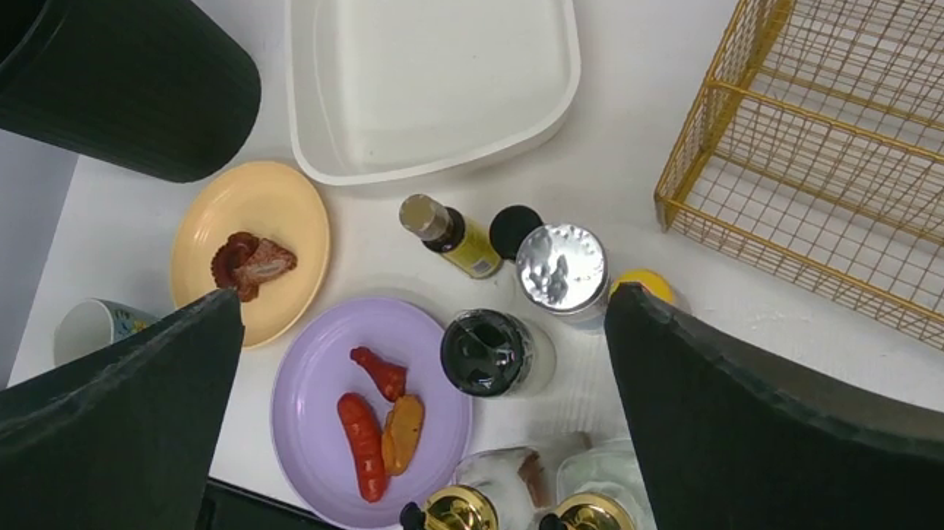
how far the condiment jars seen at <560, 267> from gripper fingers ~26.1 cm.
